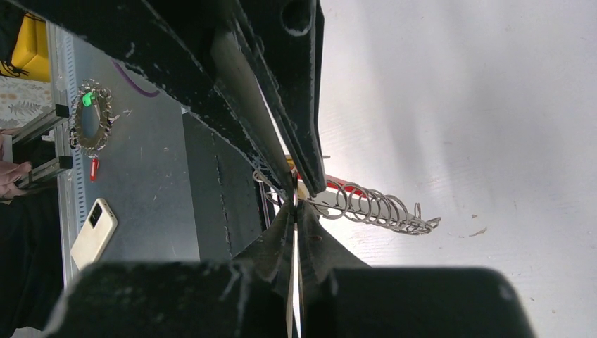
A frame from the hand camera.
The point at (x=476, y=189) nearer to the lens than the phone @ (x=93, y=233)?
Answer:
Yes
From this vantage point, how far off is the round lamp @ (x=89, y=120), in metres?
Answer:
0.665 metres
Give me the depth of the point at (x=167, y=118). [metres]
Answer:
0.537 metres
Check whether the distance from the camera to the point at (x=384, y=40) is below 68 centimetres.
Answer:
Yes
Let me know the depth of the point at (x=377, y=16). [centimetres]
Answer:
35.6 centimetres
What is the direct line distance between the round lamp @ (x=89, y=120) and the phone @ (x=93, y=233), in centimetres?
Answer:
24.8 centimetres
